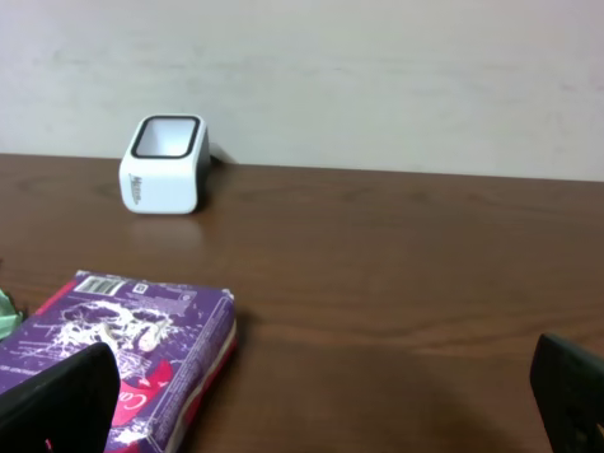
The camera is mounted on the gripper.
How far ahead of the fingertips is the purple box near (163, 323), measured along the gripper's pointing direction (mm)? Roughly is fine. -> 133 mm
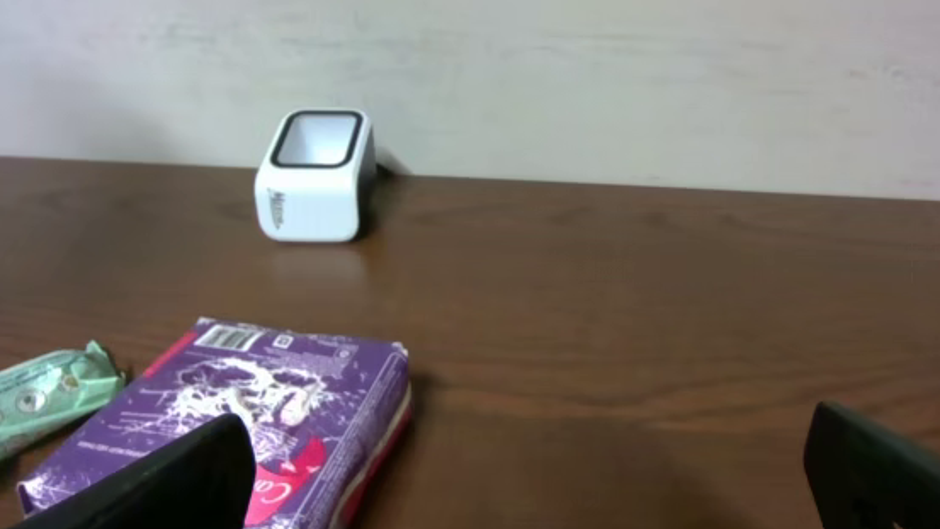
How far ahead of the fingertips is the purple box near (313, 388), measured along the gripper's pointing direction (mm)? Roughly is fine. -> 133 mm
